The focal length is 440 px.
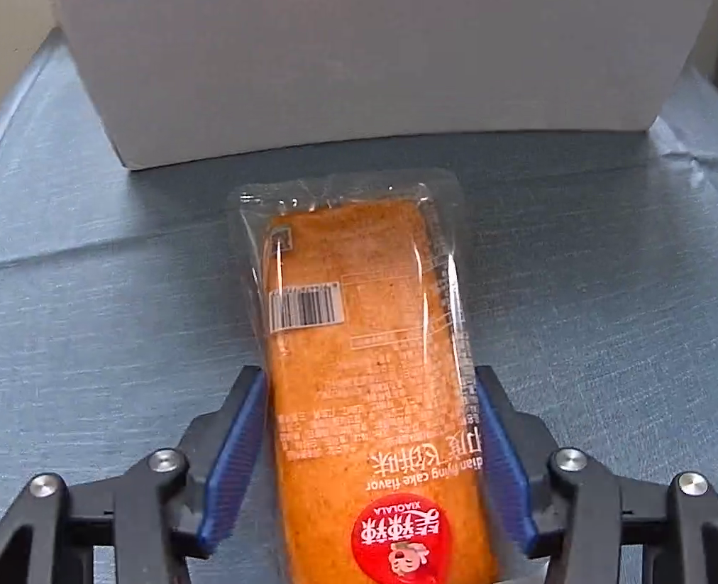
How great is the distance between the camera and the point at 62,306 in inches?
5.80

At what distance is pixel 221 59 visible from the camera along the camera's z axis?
14.0 centimetres

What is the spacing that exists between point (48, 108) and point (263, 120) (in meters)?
0.17

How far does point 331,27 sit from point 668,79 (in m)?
0.18

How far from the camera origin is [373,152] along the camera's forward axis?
0.18 metres

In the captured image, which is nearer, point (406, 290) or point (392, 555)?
point (392, 555)

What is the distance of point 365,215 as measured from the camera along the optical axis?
13.9cm

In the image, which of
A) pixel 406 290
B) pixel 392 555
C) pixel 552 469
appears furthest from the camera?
pixel 406 290

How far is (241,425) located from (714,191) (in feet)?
0.85

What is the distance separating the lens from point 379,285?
12.9 cm

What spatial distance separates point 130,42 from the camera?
0.409ft

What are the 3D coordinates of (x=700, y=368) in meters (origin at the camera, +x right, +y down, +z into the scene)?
(0.139, 0.034, 0.136)

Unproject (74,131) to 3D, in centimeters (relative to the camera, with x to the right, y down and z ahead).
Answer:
(-16.4, -8.8, 19.8)

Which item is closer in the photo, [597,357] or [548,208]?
[597,357]

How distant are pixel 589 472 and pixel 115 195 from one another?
0.666ft

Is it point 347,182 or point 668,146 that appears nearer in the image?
point 347,182

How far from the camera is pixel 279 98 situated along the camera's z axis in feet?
0.53

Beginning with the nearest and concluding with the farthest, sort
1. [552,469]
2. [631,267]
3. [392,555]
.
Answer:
[552,469] < [392,555] < [631,267]

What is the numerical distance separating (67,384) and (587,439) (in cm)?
18.4

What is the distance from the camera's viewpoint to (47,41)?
27.2 cm

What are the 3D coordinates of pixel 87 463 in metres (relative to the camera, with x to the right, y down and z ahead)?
(-0.092, 0.060, 0.120)

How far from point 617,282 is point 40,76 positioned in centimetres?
39.2

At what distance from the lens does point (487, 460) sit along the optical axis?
0.10 metres
